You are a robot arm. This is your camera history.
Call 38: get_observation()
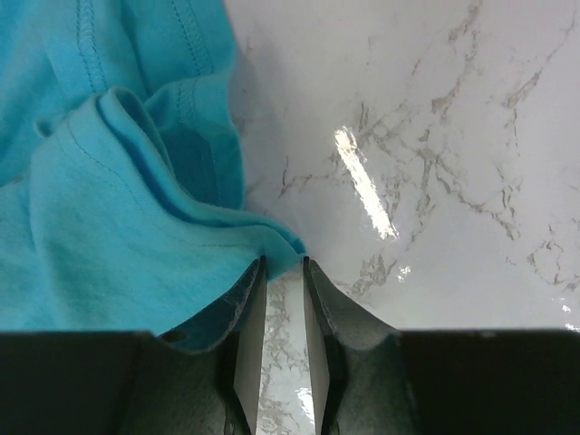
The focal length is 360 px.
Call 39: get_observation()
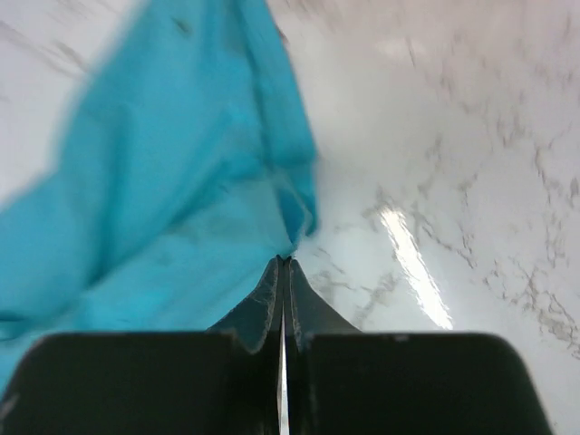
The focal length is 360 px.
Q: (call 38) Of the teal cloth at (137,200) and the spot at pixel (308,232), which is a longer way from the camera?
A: The spot at pixel (308,232)
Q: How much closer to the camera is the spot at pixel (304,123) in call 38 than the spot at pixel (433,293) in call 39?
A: 11.3 cm
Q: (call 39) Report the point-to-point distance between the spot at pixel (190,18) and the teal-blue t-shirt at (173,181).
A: 12.3 cm
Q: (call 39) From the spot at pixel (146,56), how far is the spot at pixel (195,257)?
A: 15.9 cm
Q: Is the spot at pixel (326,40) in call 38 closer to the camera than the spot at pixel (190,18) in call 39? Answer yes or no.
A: Yes
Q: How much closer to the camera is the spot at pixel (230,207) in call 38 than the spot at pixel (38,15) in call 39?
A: 14.4 cm
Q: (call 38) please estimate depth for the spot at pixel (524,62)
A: 12.8 cm
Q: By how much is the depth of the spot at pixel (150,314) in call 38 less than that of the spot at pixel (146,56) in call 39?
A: 12.1 cm
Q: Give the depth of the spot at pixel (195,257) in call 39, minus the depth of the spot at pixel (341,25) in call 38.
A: 12.6 cm
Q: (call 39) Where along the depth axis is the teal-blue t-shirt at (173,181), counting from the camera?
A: 27.0 cm
